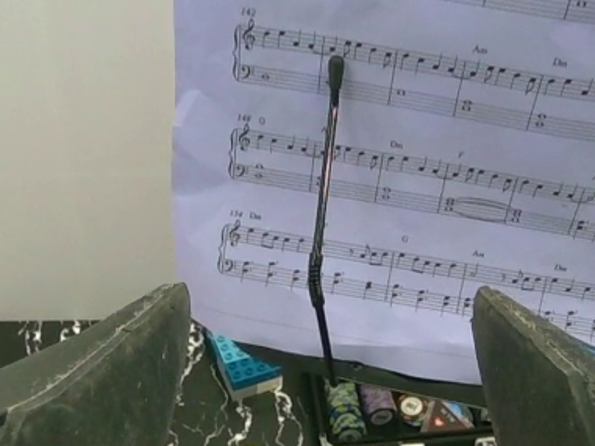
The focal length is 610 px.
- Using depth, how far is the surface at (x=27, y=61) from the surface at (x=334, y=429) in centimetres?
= 52.2
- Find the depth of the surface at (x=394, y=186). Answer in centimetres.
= 24.4
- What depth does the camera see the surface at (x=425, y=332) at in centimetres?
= 25.5
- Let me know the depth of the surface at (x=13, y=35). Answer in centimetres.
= 63.4
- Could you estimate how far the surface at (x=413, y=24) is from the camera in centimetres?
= 21.5
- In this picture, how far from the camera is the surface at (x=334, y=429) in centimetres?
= 70.4
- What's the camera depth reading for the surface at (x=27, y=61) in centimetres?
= 65.1
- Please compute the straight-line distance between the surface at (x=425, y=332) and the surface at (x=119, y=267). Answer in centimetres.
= 64.3
